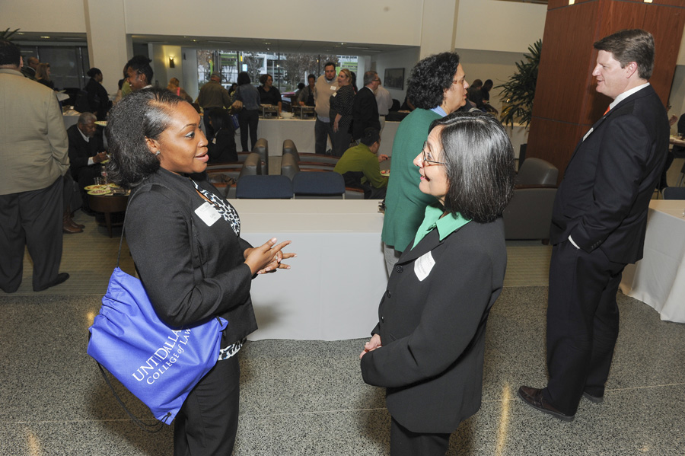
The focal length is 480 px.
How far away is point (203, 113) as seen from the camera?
8328 mm

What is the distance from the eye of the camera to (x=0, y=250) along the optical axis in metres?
3.64

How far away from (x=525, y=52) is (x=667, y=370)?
33.0 ft

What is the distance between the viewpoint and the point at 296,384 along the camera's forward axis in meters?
2.73

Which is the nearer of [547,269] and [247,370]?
[247,370]

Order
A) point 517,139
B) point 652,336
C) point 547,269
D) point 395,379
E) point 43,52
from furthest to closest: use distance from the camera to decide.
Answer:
point 43,52
point 517,139
point 547,269
point 652,336
point 395,379

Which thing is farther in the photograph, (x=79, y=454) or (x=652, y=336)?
(x=652, y=336)

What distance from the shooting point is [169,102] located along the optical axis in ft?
4.38

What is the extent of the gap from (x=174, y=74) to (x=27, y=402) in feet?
50.2

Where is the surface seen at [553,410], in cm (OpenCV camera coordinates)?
(109, 94, 250)

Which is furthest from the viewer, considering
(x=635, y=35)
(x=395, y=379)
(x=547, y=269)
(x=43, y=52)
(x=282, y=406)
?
(x=43, y=52)

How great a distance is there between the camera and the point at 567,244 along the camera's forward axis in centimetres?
223

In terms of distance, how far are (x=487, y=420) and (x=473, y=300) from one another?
1629mm

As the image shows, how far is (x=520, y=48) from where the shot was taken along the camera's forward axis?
11.2m

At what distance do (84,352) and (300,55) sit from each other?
49.8ft

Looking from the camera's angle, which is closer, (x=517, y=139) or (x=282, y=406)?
(x=282, y=406)

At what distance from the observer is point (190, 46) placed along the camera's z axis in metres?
15.3

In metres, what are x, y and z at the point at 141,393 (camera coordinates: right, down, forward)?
(-0.55, 0.46, 1.33)

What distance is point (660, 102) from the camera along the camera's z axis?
2.11 meters

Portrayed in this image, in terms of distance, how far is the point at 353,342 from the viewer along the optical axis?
3166 mm

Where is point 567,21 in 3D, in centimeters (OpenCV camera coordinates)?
(209, -191, 450)

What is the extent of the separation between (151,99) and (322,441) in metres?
1.73

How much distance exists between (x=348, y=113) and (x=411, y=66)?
476cm
